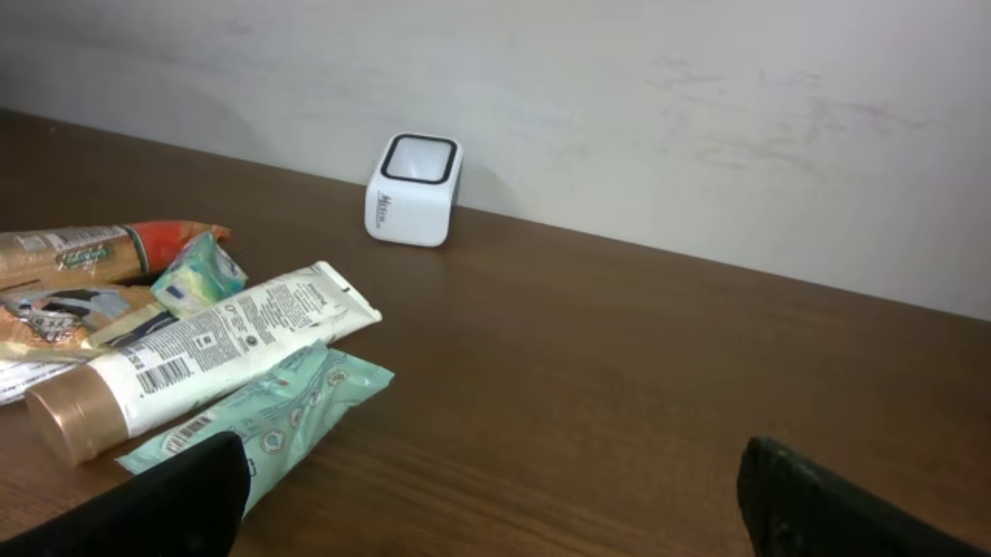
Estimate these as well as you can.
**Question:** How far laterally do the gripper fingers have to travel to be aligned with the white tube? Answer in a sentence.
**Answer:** The left/right gap between the gripper fingers and the white tube measures 17.8 cm to the left.

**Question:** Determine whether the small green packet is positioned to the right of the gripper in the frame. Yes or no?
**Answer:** no

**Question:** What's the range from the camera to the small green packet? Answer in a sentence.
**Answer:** The camera sees the small green packet at a depth of 37.1 cm.

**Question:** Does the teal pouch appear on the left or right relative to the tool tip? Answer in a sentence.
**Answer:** To line up with the teal pouch, the gripper must shift left.

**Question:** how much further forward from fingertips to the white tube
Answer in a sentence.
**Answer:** To be level with the white tube, the gripper must still advance 18.5 cm.

